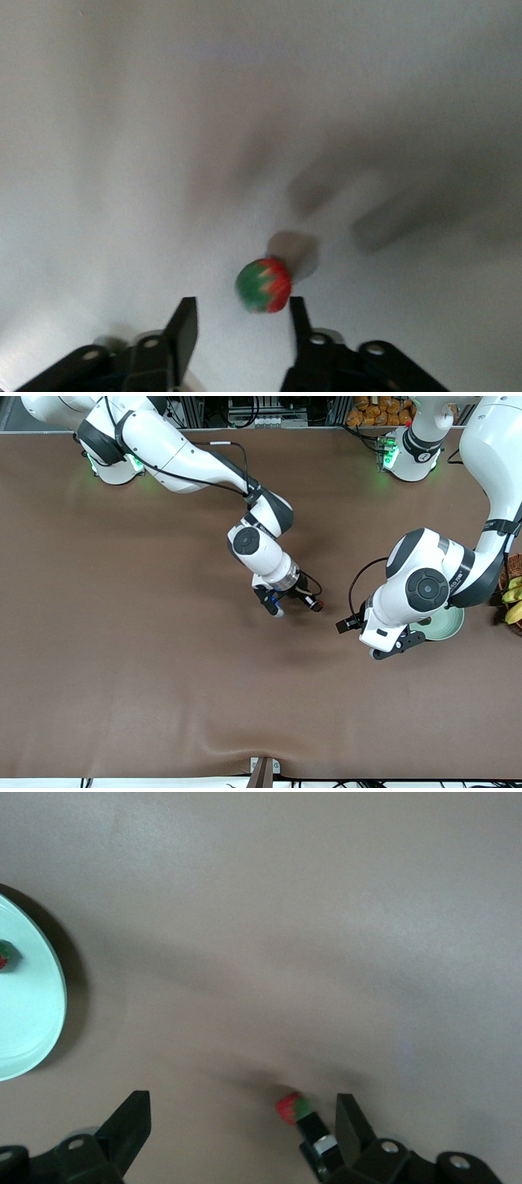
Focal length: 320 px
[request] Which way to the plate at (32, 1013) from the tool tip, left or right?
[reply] left
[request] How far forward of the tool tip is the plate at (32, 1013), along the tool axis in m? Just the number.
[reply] 0.146
